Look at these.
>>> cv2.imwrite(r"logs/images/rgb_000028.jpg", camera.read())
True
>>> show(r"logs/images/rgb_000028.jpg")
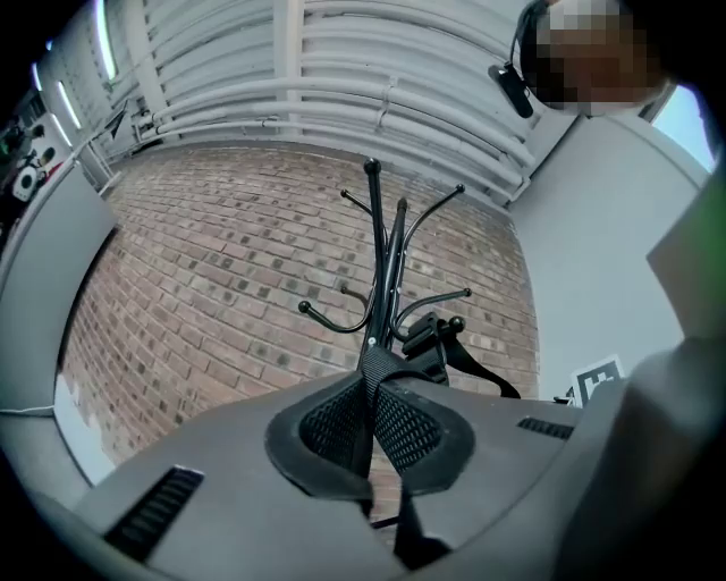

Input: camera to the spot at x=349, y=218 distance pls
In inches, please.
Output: ~28.5 in
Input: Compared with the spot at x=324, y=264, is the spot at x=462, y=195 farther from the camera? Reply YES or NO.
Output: YES
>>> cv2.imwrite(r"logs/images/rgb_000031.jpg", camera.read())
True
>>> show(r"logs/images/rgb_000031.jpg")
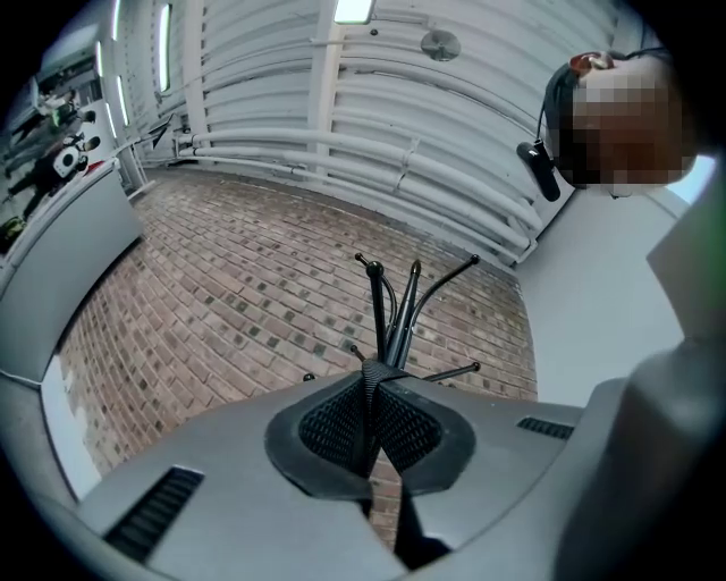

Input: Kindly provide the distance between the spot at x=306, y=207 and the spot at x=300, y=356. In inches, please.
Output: ~38.8 in
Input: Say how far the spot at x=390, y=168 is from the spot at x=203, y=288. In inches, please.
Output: ~53.8 in
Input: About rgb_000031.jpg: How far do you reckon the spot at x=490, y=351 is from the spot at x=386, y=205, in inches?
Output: ~45.6 in
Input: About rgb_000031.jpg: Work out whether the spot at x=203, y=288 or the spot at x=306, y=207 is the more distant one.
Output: the spot at x=306, y=207
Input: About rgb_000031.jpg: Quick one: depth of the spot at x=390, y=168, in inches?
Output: ~43.0 in
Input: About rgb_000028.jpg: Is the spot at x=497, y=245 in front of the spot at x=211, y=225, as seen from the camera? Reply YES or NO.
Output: NO
